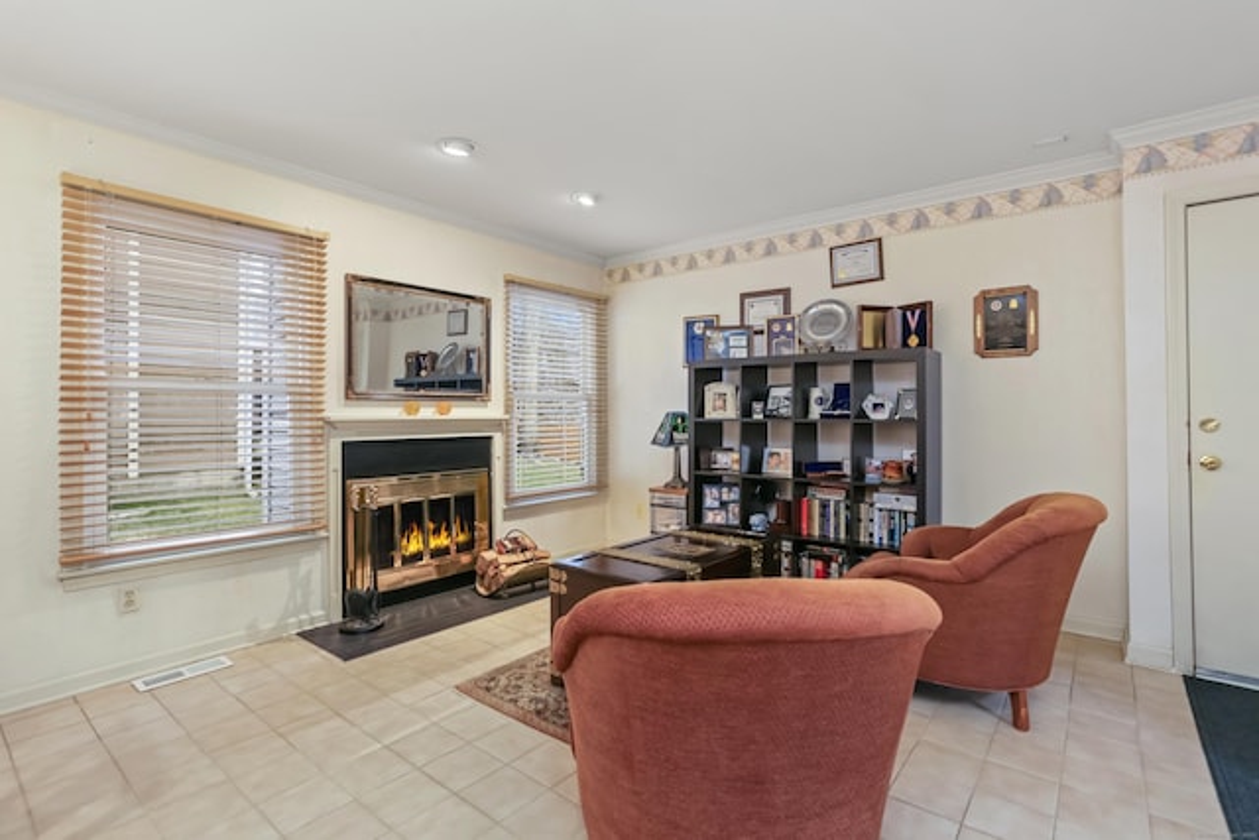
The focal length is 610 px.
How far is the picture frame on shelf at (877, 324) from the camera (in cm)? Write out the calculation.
Opposite edges: (874, 305), (874, 349)
Actual span ≈ 27.3 cm
Apparent span = 349 - 305 = 44 px
Depth = focal length × actual span / apparent span = 610 × 27.3 / 44 = 378.5 cm
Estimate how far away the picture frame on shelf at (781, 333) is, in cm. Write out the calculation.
Opposite edges: (781, 315), (781, 355)
Actual span ≈ 27.2 cm
Apparent span = 355 - 315 = 40 px
Depth = focal length × actual span / apparent span = 610 × 27.2 / 40 = 414.8 cm
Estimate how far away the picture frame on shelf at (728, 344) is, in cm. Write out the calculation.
Opposite edges: (704, 342), (752, 342)
Actual span ≈ 33.9 cm
Apparent span = 752 - 704 = 48 px
Depth = focal length × actual span / apparent span = 610 × 33.9 / 48 = 430.8 cm
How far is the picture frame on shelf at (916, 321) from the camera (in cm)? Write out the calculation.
Opposite edges: (915, 302), (915, 348)
Actual span ≈ 27.3 cm
Apparent span = 348 - 302 = 46 px
Depth = focal length × actual span / apparent span = 610 × 27.3 / 46 = 362.0 cm
